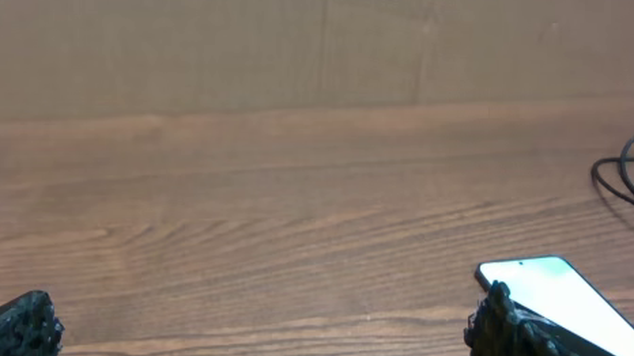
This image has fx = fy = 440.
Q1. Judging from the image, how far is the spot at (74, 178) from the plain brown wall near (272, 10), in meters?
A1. 0.317 m or so.

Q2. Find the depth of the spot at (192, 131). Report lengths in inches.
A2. Its depth is about 21.7 in.

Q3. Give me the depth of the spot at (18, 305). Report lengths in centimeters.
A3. 8.0 cm, roughly.

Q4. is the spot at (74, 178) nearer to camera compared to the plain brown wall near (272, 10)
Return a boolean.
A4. True

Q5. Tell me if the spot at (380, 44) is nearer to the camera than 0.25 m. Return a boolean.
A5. False

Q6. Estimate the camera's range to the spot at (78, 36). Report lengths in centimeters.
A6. 52.0 cm.

